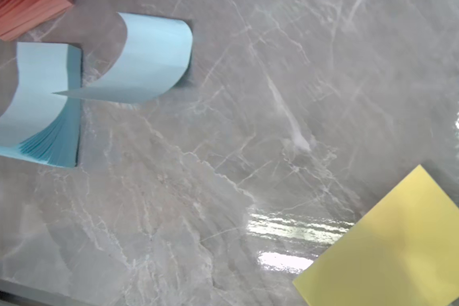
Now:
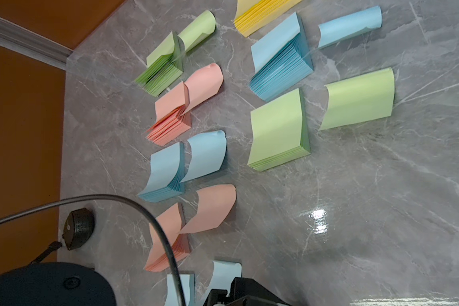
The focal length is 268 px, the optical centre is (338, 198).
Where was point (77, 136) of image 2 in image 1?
out of view
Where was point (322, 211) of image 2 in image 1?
out of view
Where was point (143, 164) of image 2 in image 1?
out of view
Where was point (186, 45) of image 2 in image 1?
out of view
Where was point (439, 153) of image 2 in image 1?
out of view
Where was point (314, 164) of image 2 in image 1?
out of view
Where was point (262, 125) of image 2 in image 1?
out of view
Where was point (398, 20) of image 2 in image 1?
out of view
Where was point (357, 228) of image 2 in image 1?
out of view
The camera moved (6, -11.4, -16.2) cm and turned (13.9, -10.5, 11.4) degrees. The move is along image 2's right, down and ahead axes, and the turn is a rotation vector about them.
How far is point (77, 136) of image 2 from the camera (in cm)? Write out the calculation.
Match in image 1: out of view, so can't triangulate
Depth ≈ 60.6 cm
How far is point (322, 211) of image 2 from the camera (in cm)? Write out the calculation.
Match in image 1: out of view, so can't triangulate
Depth ≈ 30.1 cm
